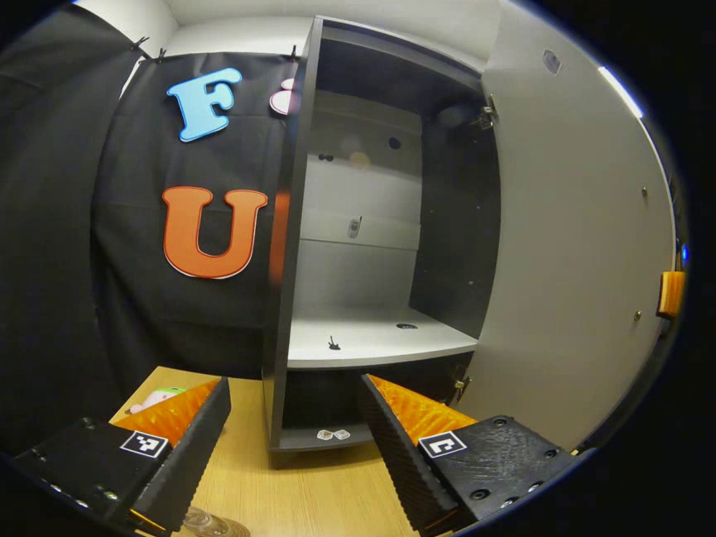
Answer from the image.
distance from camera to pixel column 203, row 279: 65.0 cm
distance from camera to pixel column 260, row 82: 64.3 cm
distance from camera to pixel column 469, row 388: 40.3 cm
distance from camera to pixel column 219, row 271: 66.5 cm
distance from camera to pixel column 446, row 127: 53.1 cm
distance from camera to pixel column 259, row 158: 68.1 cm
